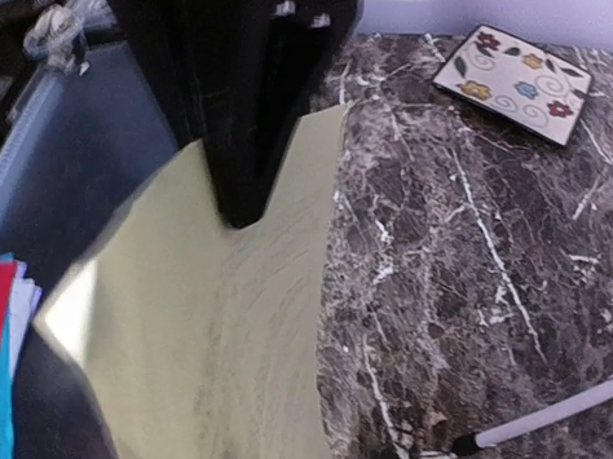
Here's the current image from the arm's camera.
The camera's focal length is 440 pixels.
Guess how far the point at column 263, row 154 is from the lens. (Unit: cm) Roughly is fine. Answer: 13 centimeters
in the picture how much farther away the point at column 561, row 88 is than the point at column 216, row 97
(Unit: cm) Roughly is fine. Answer: 47 centimeters
Check: the point at column 366, row 404 nearer than 51 centimeters to camera? True or false? Answer: true
the depth at the point at column 261, row 18 in cm? Roughly is fine. Answer: 9 centimeters
What distance is the point at column 396, row 144 from the camera at in cm? Roughly is fine. Answer: 54 centimeters
